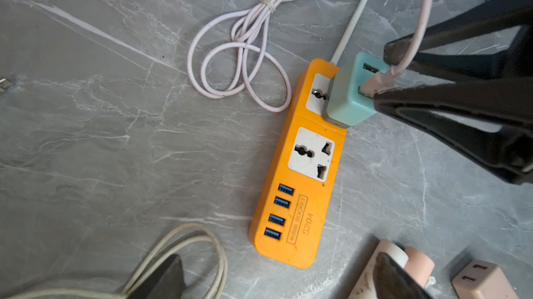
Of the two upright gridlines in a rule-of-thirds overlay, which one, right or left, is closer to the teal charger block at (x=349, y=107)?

right

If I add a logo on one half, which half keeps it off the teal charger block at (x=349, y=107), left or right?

left

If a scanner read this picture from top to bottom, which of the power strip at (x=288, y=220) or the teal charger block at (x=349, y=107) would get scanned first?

the teal charger block

